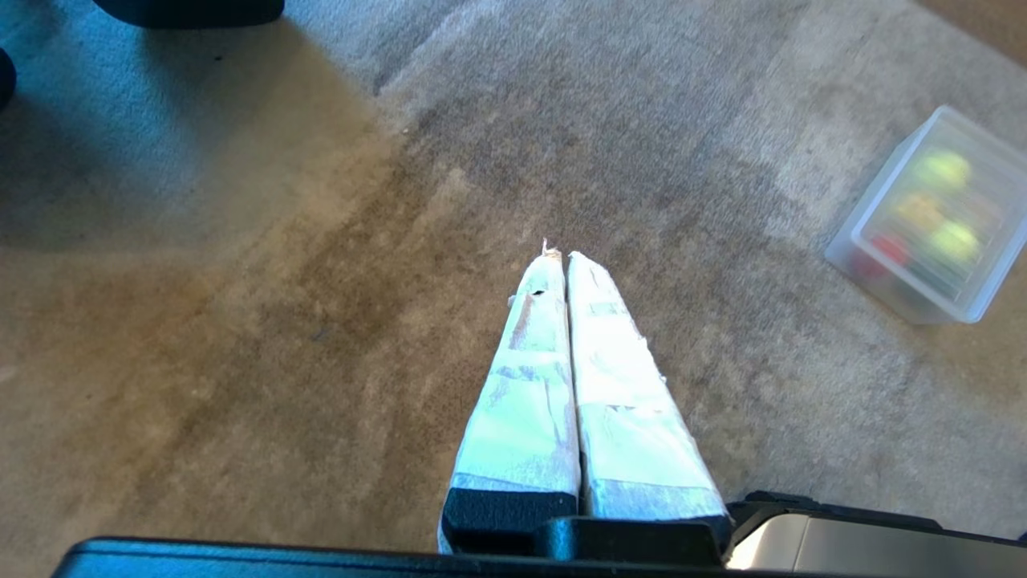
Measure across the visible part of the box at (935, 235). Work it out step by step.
True size ≈ 27.2 cm
Edge pixels: (889, 305), (999, 141)
Size in the image = √((999 − 889)² + (305 − 141)²) = 197 px
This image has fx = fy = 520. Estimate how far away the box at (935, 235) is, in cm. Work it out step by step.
Distance from the camera = focal length × true size ÷ size in the image = 520 × 27.2 ÷ 197 = 71.8 cm
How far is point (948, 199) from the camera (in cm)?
69.7
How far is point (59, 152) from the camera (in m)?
0.671
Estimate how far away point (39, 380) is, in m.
0.598
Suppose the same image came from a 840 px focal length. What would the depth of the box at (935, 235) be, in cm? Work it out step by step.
Distance from the camera = focal length × true size ÷ size in the image = 840 × 27.2 ÷ 197 = 116.0 cm
